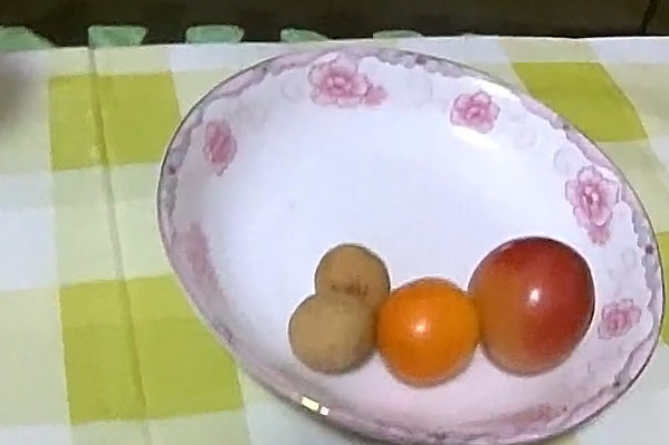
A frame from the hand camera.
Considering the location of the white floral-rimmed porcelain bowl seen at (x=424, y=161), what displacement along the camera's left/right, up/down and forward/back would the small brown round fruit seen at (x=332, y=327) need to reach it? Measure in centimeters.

4.7 to the right, 6.5 up and 8.1 forward

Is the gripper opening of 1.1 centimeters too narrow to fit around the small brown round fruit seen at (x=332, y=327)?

yes

